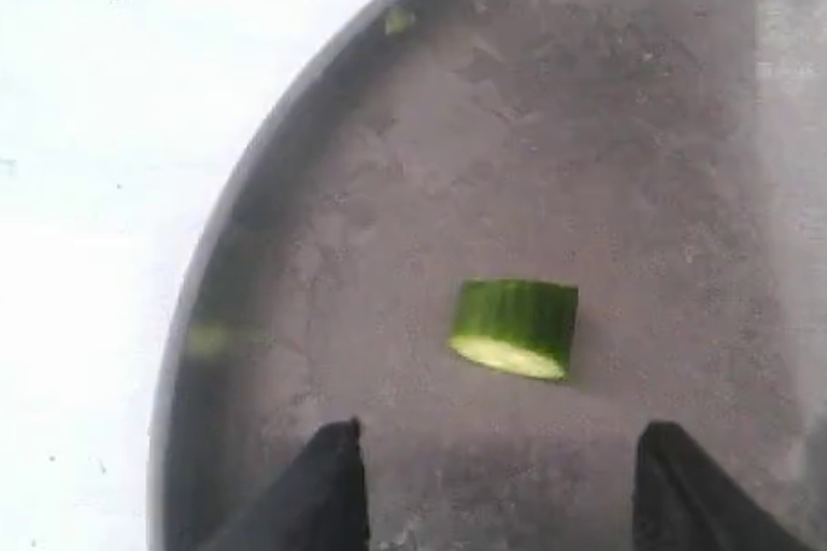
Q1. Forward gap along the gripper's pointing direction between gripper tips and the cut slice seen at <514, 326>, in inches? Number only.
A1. 1.3

